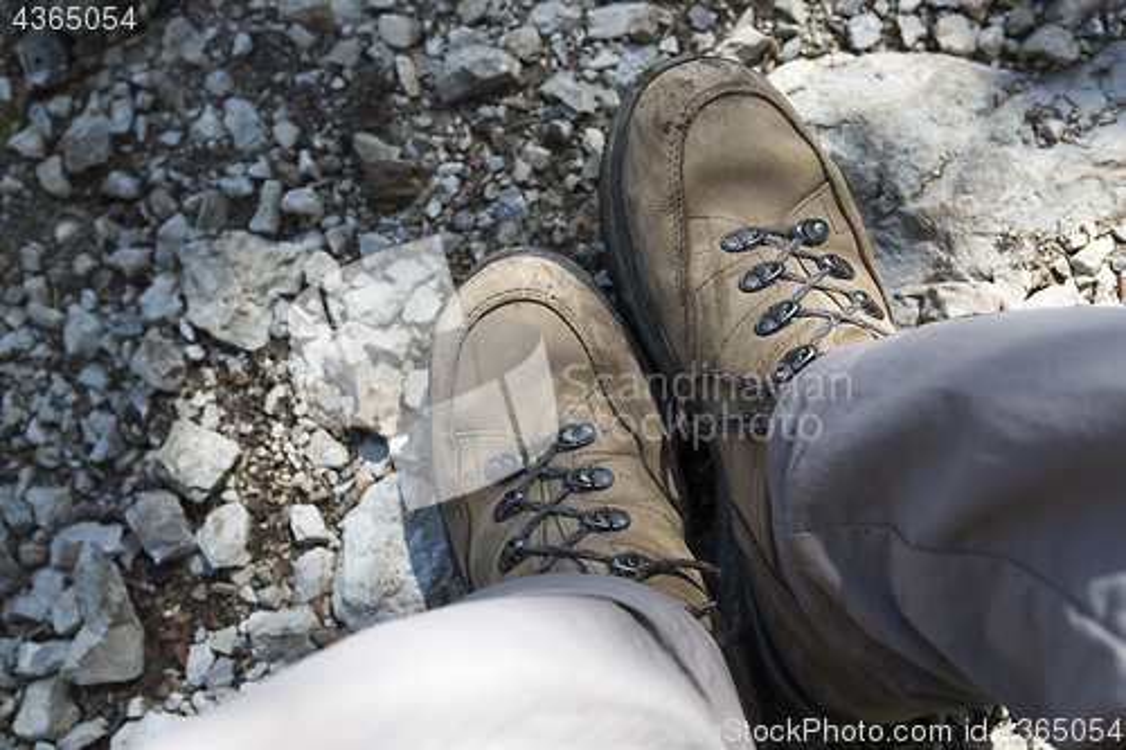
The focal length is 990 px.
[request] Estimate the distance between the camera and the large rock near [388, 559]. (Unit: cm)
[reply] 48.5 cm
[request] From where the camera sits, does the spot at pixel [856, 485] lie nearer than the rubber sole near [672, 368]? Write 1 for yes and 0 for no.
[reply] 1
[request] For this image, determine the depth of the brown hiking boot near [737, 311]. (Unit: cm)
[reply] 46.4 cm
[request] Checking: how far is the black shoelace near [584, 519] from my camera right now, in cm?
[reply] 45.3 cm
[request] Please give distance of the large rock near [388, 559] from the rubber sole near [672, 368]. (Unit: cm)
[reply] 16.8 cm
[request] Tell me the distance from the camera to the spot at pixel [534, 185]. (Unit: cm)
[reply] 51.3 cm
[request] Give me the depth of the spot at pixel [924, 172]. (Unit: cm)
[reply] 49.4 cm
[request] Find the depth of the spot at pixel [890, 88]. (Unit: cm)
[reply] 50.5 cm
